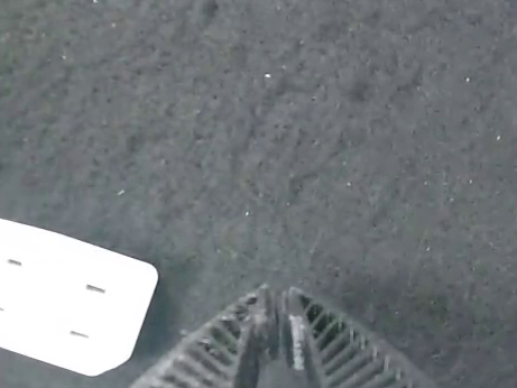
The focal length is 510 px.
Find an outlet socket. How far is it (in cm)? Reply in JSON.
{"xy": [52, 294], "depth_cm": 12.8}
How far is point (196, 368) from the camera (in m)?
0.10
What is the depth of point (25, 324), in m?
0.13
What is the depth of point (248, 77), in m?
0.15
